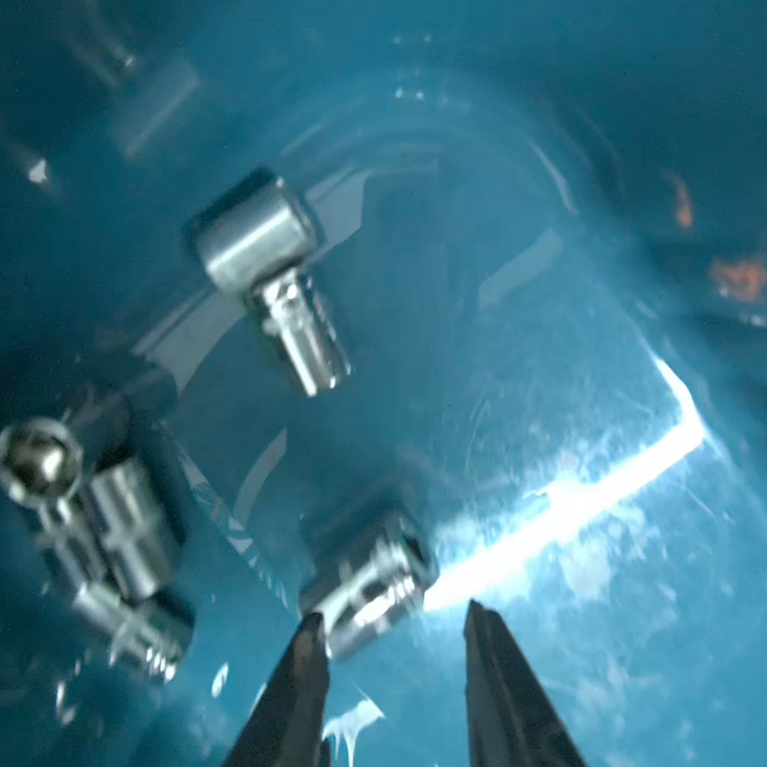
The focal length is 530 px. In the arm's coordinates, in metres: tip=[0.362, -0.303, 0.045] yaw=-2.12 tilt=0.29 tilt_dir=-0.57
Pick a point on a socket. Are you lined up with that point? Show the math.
Socket: at (370, 588)
Spot straight below the gripper: (399, 584)
Gap right in the picture ≈ -0.006 m
Gap up in the picture ≈ -0.002 m
Picture right, in the arm's axes = (cos(yaw), sin(yaw)) = (cos(-2.12), sin(-2.12)) = (-0.522, -0.853)
Picture up, in the arm's axes = (-sin(yaw), cos(yaw)) = (0.853, -0.522)
Move = gap right × picture right + gap up × picture up = -0.006 × (-0.522, -0.853) + (-0.002) × (0.853, -0.522) = (0.001, 0.006) m
Goal = tip + move = (0.362, -0.303) + (0.001, 0.006) = (0.363, -0.297) m
Distance to move = √(0.001² + 0.006²) = 0.006 m
Lined up (within 0.02 m)? 0.006 < 0.02, so yes
